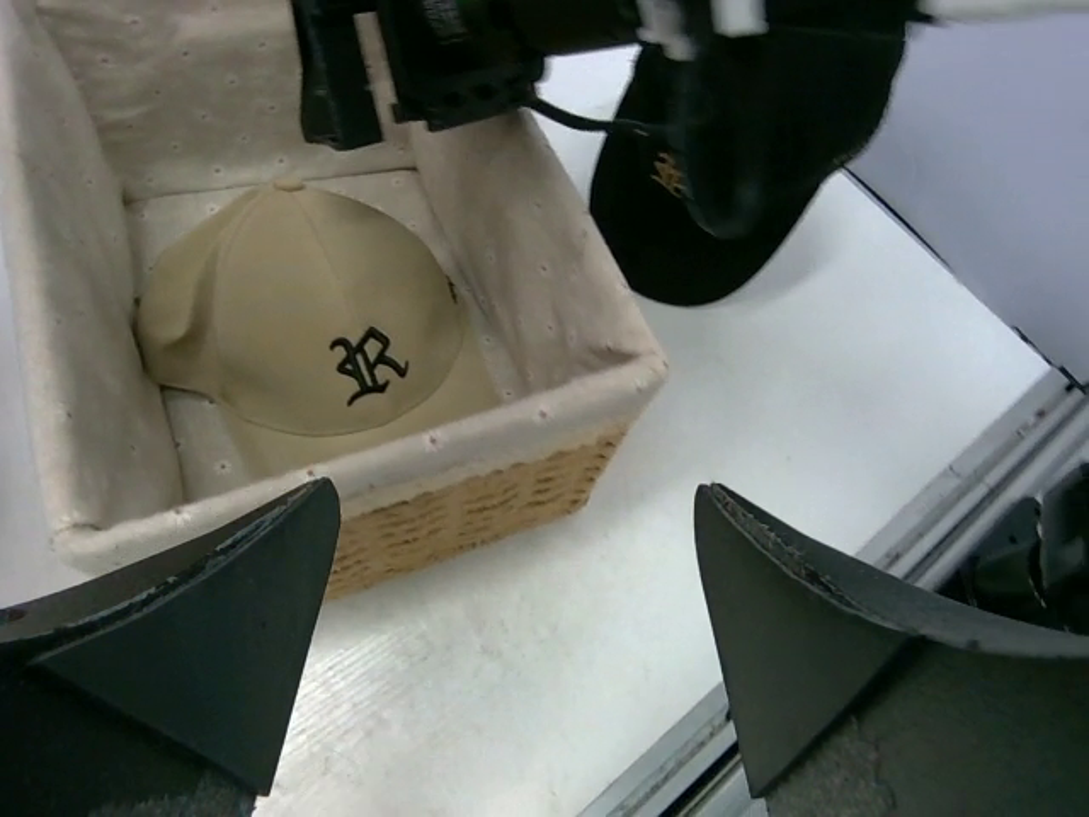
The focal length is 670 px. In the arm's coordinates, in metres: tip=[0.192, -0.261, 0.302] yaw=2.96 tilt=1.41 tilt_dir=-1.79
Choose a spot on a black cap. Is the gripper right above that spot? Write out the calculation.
Black cap: pixel (826, 84)
Going straight down, the gripper lands at: (439, 682)
Offset right in the image ≈ 0.192 m
Offset up in the image ≈ 0.316 m
Image right, in the arm's axes = (cos(yaw), sin(yaw)) = (cos(2.96), sin(2.96)) = (-0.984, 0.181)
Image up, in the arm's axes = (-sin(yaw), cos(yaw)) = (-0.181, -0.984)
Move = offset right × image right + offset up × image up = 0.192 × (-0.984, 0.181) + 0.316 × (-0.181, -0.984) = (-0.246, -0.276) m
Goal = tip + move = (0.192, -0.261) + (-0.246, -0.276) = (-0.054, -0.537) m
Distance to move = √((-0.246)² + (-0.276)²) = 0.370 m
Lined up (within 0.02 m)? 0.370 ≥ 0.02, so no
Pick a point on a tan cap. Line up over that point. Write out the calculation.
Tan cap: pixel (303, 310)
Going straight down, the gripper lands at: (439, 682)
Offset right in the image ≈ -0.098 m
Offset up in the image ≈ 0.177 m
Image right, in the arm's axes = (cos(yaw), sin(yaw)) = (cos(2.96), sin(2.96)) = (-0.984, 0.181)
Image up, in the arm's axes = (-sin(yaw), cos(yaw)) = (-0.181, -0.984)
Move = offset right × image right + offset up × image up = -0.098 × (-0.984, 0.181) + 0.177 × (-0.181, -0.984) = (0.064, -0.192) m
Goal = tip + move = (0.192, -0.261) + (0.064, -0.192) = (0.256, -0.453) m
Distance to move = √(0.064² + (-0.192)²) = 0.202 m
Lined up before the move (within 0.02 m)? 0.202 ≥ 0.02, so no
